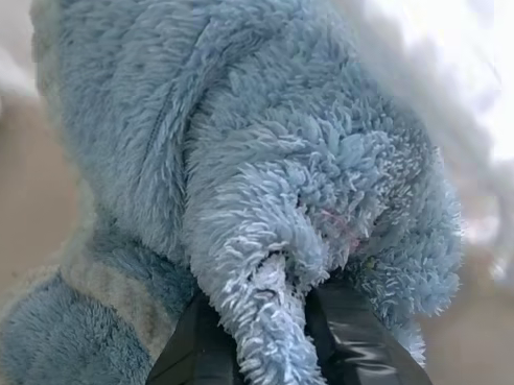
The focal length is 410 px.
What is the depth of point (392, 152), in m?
0.074
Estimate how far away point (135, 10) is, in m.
0.077
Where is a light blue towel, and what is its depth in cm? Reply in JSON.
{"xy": [249, 167], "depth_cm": 6.8}
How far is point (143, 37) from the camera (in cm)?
7.6
